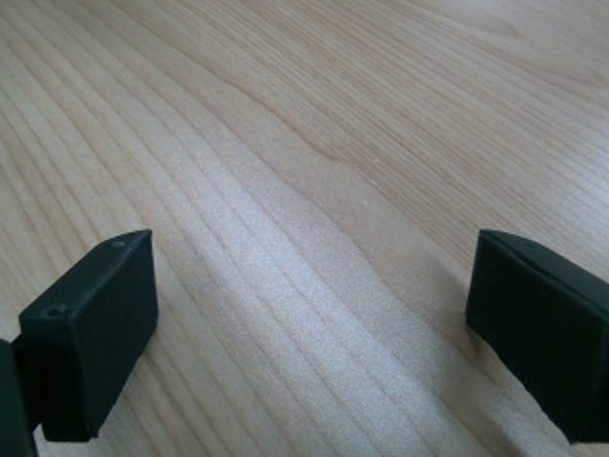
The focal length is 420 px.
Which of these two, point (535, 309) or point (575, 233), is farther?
point (575, 233)

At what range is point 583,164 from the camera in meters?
0.13

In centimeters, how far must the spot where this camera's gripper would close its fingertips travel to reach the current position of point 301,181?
2.2

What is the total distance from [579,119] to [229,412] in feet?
0.46

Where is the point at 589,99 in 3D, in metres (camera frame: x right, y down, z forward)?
(0.095, -0.043, 0.144)

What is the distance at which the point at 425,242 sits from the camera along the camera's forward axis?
0.11m

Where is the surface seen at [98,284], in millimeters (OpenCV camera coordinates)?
(-33, 9, 65)

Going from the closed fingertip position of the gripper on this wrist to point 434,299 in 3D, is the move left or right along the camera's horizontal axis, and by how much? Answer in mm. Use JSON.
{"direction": "right", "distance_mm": 31}

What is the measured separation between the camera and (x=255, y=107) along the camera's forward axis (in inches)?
5.33

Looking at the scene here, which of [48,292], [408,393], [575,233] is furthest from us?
[575,233]

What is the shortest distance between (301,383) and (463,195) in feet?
0.23

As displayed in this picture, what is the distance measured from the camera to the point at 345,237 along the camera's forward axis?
0.372ft

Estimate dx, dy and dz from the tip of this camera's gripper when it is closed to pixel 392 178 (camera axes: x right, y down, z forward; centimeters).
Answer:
(2.4, -2.1, 1.1)

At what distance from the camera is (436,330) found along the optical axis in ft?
0.34

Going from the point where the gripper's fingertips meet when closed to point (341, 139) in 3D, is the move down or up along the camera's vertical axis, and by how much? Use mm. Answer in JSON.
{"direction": "up", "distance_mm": 34}

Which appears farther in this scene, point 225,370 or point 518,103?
point 518,103

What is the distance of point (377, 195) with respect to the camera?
12.1 centimetres

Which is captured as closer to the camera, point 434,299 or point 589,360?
point 589,360

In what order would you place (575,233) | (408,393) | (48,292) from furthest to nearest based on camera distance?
1. (575,233)
2. (408,393)
3. (48,292)

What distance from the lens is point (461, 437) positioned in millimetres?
91

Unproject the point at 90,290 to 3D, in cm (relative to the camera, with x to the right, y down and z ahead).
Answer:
(-3.4, 1.0, 6.3)

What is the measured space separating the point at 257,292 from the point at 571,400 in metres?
0.07

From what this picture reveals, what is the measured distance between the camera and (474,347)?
3.97 inches

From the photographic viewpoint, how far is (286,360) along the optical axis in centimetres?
9.7

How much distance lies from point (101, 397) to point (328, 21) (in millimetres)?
148

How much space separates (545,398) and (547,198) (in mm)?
70

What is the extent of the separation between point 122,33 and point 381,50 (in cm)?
9.7
